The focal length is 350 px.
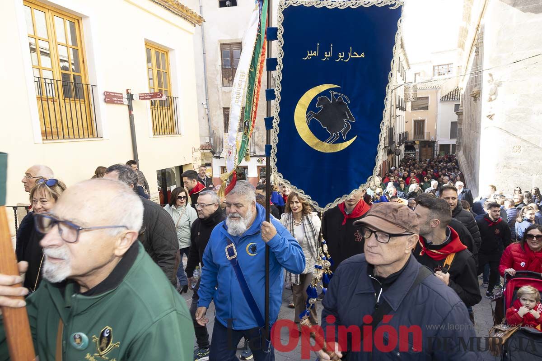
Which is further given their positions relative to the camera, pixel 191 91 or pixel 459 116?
pixel 459 116

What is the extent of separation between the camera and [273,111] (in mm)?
3166

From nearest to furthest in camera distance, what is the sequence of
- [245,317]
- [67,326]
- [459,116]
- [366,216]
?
[67,326], [366,216], [245,317], [459,116]

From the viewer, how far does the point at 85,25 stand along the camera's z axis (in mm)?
7809

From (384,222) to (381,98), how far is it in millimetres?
1418

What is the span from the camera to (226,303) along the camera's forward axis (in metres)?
2.98

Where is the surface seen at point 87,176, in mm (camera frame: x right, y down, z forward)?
(-4086, -95, 7742)

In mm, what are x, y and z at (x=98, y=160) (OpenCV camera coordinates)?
(-4024, -459, 8125)

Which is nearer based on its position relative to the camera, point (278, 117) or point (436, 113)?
point (278, 117)

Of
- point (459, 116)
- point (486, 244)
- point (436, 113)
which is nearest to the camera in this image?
point (486, 244)

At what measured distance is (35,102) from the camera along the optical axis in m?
6.54

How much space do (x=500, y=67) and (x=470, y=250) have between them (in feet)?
33.0

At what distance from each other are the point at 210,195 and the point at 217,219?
30 cm

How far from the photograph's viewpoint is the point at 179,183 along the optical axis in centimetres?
1216

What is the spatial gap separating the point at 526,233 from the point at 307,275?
279cm

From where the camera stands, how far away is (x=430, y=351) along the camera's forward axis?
6.25 feet

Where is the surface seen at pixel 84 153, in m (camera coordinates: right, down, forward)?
(-4.14, -0.61, 7.70)

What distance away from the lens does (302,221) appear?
16.8ft

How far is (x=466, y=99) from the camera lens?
81.2 feet

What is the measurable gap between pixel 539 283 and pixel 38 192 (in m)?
4.97

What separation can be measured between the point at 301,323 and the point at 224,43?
1796 centimetres

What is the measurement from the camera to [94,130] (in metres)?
8.30

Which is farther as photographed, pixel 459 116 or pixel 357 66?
pixel 459 116
